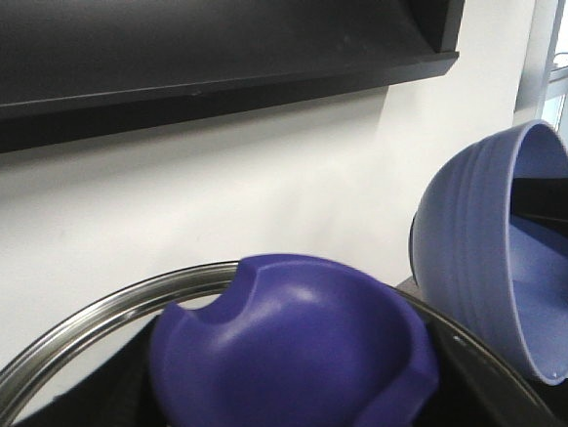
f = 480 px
Compared with the fingertips, the smooth purple-blue dished knob sits off to the side by 0.2 cm right.
The distance between the lens and the smooth purple-blue dished knob is 9.7 cm.
Along the gripper's pointing direction, the lighter blue bowl at [497, 271] lies ahead of the fingertips by 10.4 cm.
